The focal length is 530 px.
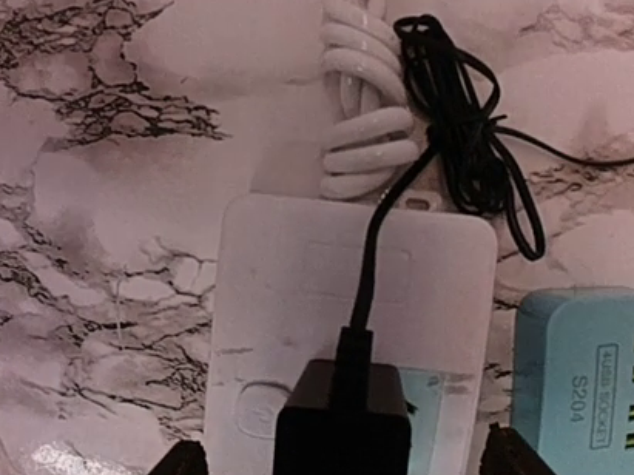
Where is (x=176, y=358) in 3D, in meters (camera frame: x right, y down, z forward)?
(-0.049, 0.043, 0.180)

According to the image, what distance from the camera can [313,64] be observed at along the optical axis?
0.18m

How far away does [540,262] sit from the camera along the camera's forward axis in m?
0.17

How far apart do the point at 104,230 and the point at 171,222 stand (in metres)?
0.03

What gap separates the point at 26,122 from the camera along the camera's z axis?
0.19 meters

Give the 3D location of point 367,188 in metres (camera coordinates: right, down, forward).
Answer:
(0.015, -0.014, 0.151)

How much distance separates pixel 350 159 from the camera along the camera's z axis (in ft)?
0.49

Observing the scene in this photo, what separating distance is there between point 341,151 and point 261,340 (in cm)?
5.8

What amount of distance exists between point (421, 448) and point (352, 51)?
117mm

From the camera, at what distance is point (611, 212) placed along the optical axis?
0.17m

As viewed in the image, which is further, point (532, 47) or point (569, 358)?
point (532, 47)

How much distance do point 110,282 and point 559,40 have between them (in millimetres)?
186

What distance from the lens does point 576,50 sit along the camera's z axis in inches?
6.74

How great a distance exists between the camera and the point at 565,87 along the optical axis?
0.17 meters

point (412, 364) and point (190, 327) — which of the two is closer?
point (412, 364)

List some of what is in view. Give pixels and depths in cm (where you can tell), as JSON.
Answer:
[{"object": "black plug", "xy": [343, 458], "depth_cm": 9.5}, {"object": "desk", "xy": [39, 17], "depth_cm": 18.9}, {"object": "blue power strip", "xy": [593, 403], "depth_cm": 13.9}, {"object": "white power strip", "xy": [300, 279], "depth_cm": 14.6}, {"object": "white cable coil", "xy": [361, 93]}]

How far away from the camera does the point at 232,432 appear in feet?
0.48
